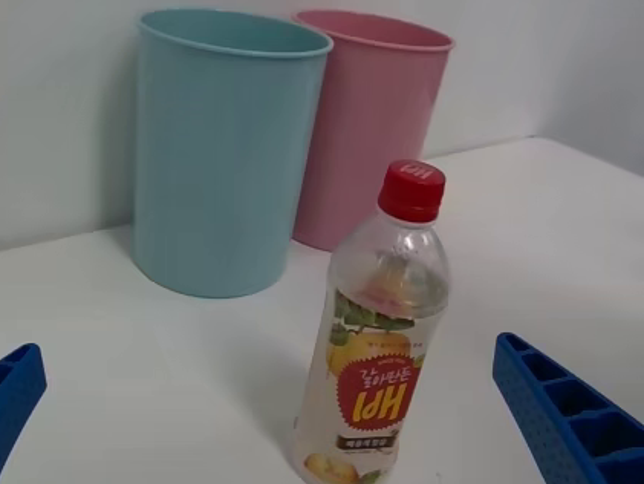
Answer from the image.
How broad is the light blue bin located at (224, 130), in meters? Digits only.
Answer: 0.144
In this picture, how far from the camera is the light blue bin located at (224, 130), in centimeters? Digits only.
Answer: 46.6
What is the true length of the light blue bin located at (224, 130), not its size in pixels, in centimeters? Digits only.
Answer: 26.5
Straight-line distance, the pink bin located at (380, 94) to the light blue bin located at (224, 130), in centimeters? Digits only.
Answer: 16.6
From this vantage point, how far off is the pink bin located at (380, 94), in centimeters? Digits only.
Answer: 55.2
